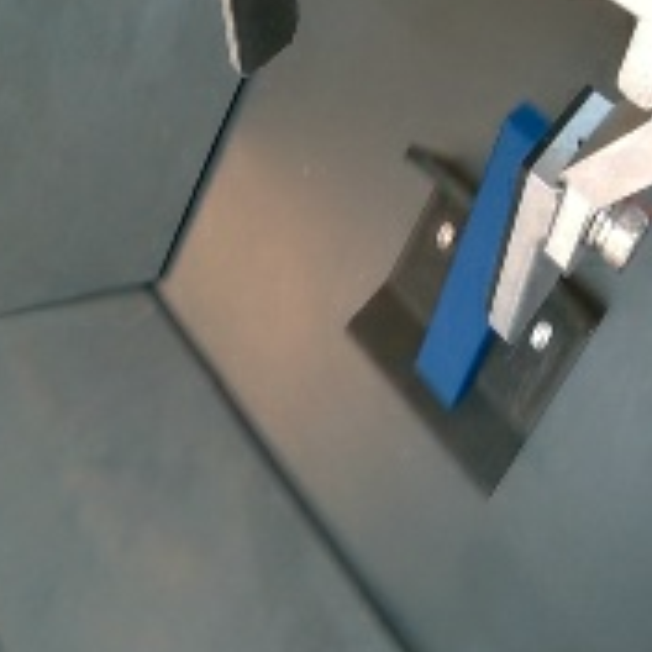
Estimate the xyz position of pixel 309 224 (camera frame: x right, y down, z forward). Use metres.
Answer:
(-0.012, -0.058, 0.434)

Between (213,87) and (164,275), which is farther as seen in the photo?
(164,275)

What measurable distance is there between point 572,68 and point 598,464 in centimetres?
18.0

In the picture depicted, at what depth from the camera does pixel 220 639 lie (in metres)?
0.418

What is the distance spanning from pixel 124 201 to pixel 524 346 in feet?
1.068

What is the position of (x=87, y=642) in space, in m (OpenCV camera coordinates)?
(-0.165, 0.164, 0.418)

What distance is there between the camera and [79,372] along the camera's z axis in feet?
1.608

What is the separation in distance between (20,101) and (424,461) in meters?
0.360

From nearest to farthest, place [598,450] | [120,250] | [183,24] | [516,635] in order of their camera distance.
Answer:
[598,450]
[516,635]
[183,24]
[120,250]

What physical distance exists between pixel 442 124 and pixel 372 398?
15.3cm

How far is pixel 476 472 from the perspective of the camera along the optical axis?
0.348 metres

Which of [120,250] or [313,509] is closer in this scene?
[313,509]

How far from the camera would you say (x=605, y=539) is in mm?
348

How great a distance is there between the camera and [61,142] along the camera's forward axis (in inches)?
17.78

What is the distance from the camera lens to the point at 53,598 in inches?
16.83

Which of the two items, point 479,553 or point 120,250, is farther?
point 120,250

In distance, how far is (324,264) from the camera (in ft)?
1.413

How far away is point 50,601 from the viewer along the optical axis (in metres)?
0.427

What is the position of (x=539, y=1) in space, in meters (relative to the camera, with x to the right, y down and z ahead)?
(0.131, -0.149, 0.338)

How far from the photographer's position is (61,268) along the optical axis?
49.7 cm

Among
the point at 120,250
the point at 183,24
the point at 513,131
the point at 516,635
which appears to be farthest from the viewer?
the point at 120,250

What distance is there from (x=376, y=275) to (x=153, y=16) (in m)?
0.219

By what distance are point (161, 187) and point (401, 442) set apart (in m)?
0.248
